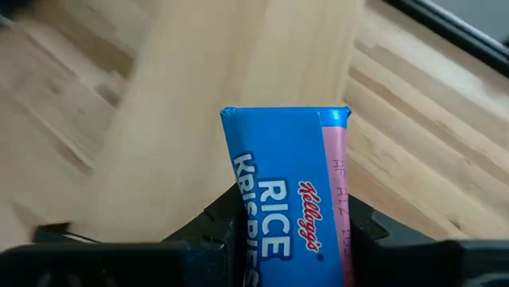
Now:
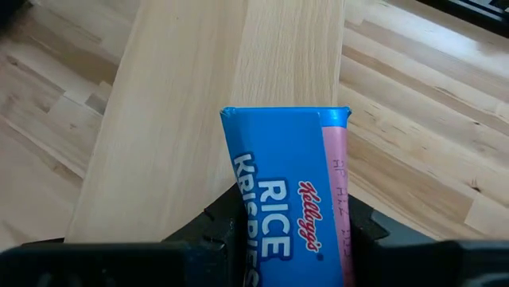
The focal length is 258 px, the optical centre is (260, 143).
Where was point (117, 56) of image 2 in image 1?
[131, 48]
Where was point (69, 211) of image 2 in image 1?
[72, 194]
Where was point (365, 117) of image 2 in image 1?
[363, 142]
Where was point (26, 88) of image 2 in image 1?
[39, 68]
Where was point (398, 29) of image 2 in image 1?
[408, 58]
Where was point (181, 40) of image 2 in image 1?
[197, 57]
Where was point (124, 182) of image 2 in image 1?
[130, 188]
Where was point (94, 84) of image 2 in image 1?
[105, 72]
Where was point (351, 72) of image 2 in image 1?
[357, 96]
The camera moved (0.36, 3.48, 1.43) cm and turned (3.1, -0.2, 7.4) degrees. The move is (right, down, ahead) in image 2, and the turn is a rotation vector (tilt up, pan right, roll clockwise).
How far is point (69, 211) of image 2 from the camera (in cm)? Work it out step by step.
Same point in image 1: (72, 194)
Lens distortion: small
Without the rotation = (72, 194) rotated by (-3.1, 0.2, -7.4) degrees = (80, 233)
Parallax in y = 233 - 211 = 22 px
Pixels from centre = 233 - 143 = 90 px
Depth = (focal length × move down - pixels from centre × move ahead) / parallax = (258 × 3.48 - 90 × 1.43) / 22 = (897.84 - 128.7) / 22 = 769.14 / 22 = 35.0 cm
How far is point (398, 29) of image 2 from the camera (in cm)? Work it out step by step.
Same point in image 1: (408, 58)
Lens distortion: small
Without the rotation = (408, 58) rotated by (-3.1, 0.2, -7.4) degrees = (395, 55)
Parallax in y = 55 - 29 = 26 px
Pixels from centre = 55 - 143 = -88 px
Depth = (focal length × move down - pixels from centre × move ahead) / parallax = (258 × 3.48 - (-88) × 1.43) / 26 = (897.84 - (-125.84)) / 26 = 1023.68 / 26 = 39.4 cm
